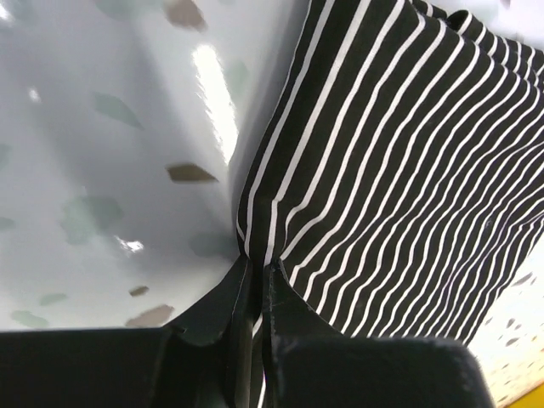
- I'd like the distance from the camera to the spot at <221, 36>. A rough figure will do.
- 10 centimetres.
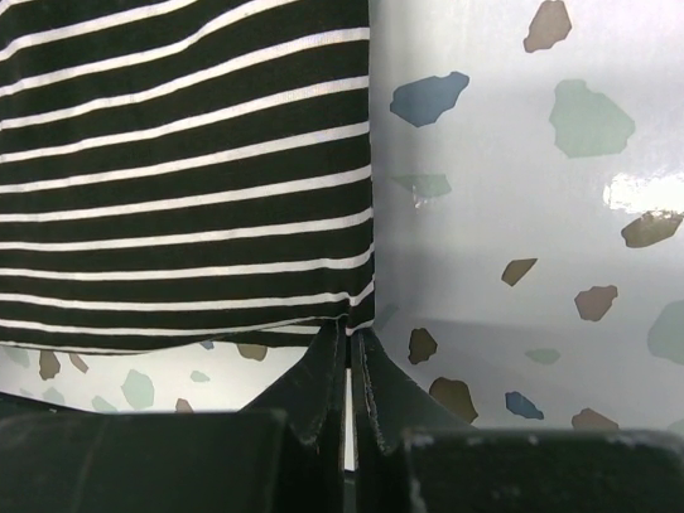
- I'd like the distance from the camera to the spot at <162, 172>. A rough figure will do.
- 14 centimetres.
